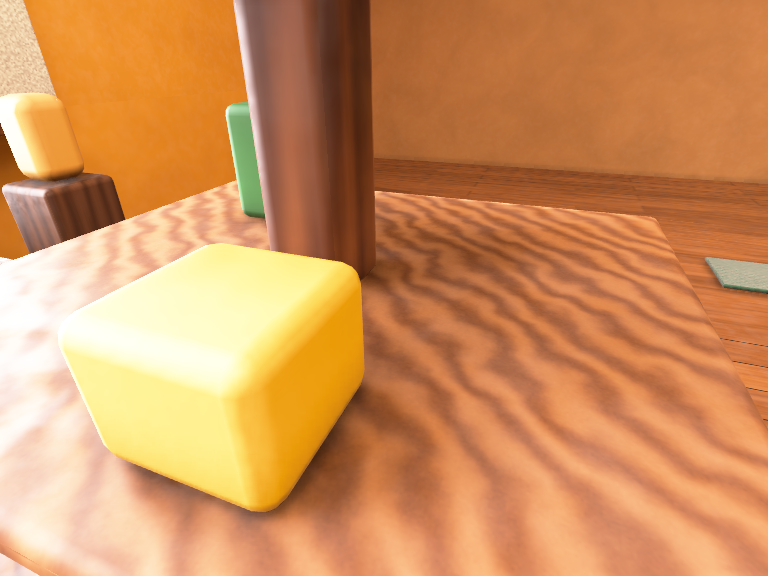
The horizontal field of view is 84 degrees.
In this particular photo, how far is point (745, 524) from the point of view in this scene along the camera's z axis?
0.565ft

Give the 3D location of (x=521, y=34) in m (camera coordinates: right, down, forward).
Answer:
(1.070, -1.973, 3.292)

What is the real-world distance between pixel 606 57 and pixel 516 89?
66.0 cm

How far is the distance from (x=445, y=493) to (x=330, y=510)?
5.0 cm

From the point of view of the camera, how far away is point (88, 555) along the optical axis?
16.5cm

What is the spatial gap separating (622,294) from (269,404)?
0.30m

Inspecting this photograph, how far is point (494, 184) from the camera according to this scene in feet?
10.58

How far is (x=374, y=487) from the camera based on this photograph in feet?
0.62

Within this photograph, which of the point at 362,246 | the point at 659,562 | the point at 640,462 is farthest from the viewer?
the point at 362,246

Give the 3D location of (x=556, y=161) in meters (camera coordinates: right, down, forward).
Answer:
(1.468, -1.076, 3.598)

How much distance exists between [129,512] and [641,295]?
0.36 metres

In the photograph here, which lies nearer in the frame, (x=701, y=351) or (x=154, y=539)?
(x=154, y=539)

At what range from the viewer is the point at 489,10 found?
3299mm

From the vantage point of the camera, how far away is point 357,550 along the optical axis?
0.541 feet

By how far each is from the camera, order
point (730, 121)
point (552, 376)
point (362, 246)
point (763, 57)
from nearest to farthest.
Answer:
point (552, 376), point (362, 246), point (763, 57), point (730, 121)

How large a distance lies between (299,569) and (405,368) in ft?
0.41

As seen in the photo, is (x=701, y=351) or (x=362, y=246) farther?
(x=362, y=246)

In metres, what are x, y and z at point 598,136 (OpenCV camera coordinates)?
(1.727, -1.220, 3.405)

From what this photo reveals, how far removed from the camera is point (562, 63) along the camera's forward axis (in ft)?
10.76

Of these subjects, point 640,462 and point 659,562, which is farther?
point 640,462

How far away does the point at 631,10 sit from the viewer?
299.3 cm

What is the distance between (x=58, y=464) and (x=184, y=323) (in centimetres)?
11.3

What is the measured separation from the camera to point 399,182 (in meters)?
3.31
